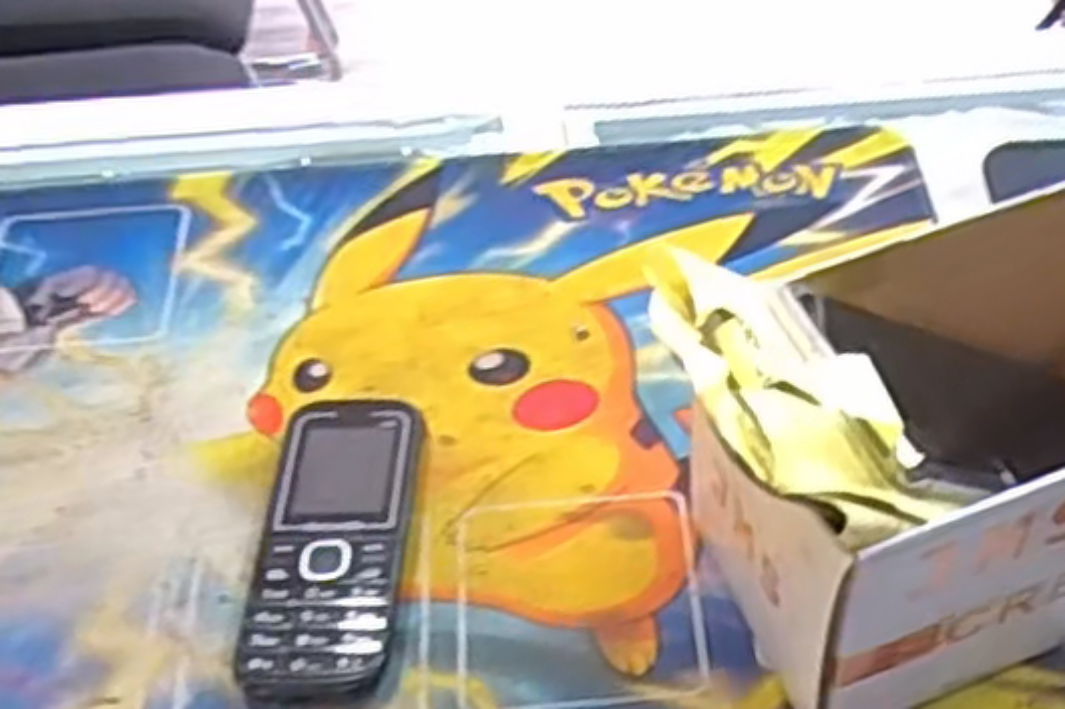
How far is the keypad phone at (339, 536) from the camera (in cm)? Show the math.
Edge pixels: (349, 401), (305, 708)
Real size parallel to the image plane ≈ 10.0 cm
Size in the image = sqrt((349 - 305)^2 + (708 - 401)^2) = 310 px
Focal length ≈ 1300 px
Distance from the camera = focal length * real size / size in the image = 1300 * 10.0 / 310 = 41.9 cm
